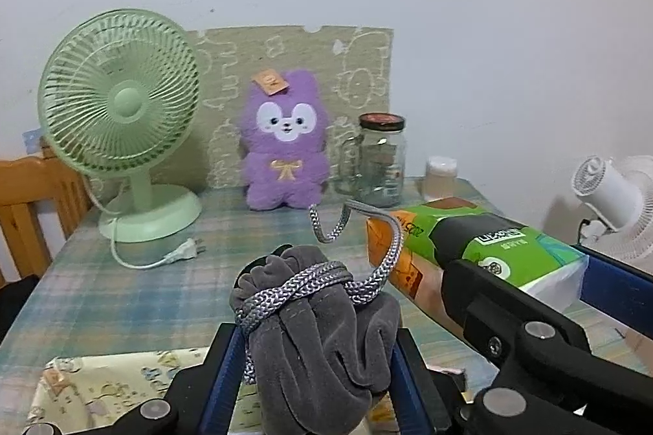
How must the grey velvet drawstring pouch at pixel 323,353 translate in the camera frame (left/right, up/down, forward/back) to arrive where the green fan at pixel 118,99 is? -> left by 22.8 centimeters, then up by 18.7 centimeters, then forward by 30.1 centimeters
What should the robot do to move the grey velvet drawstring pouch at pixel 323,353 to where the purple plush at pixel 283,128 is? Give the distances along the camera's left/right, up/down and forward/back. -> left by 4.6 centimeters, then up by 18.9 centimeters, then forward by 48.4 centimeters
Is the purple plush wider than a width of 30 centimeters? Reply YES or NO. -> NO
